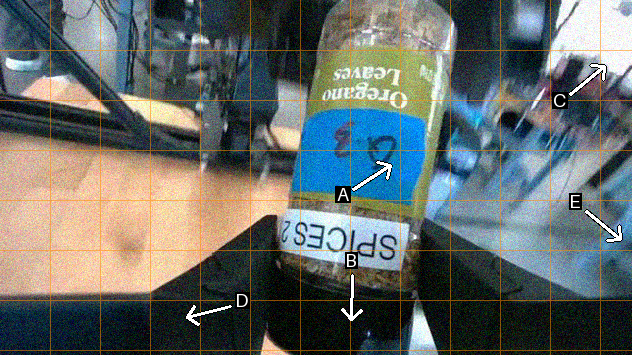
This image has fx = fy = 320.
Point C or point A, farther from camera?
Point C
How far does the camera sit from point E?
252.2 cm
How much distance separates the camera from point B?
7.7 cm
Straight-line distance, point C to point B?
425.9 cm
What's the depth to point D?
4.4 cm
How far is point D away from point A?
5.9 cm
